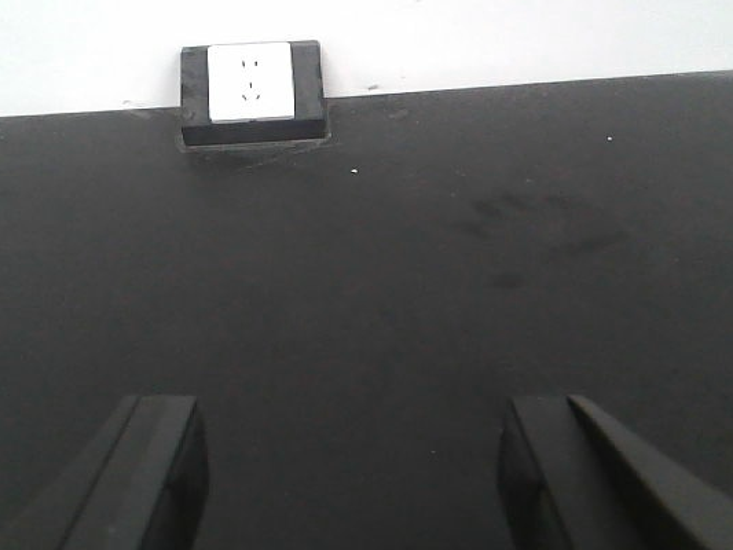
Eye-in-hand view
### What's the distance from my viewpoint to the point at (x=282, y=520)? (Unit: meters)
approximately 0.386 m

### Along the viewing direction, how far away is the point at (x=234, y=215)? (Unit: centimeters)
approximately 60.3 cm

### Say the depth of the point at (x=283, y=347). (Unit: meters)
approximately 0.484 m

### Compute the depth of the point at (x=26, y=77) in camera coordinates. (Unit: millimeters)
approximately 713 mm

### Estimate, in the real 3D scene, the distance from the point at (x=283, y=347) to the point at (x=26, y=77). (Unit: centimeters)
approximately 45.9 cm

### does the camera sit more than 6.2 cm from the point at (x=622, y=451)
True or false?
true

